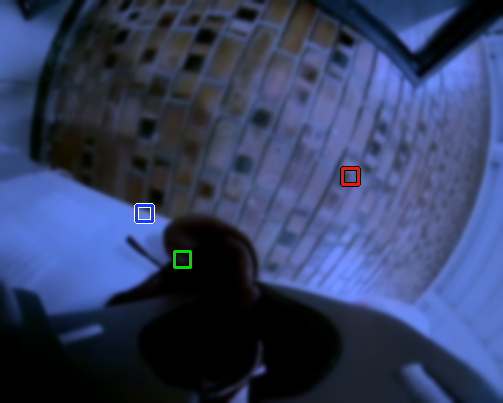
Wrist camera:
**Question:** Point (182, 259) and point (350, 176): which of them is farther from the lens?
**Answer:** Between point (350, 176) and point (182, 259), the one that lies farther from the camera is point (350, 176).

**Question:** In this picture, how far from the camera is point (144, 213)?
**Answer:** Point (144, 213) lies at roughly 0.183 m from the camera.

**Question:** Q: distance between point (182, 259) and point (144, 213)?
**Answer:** Point (182, 259) and point (144, 213) are 0.117 m apart.

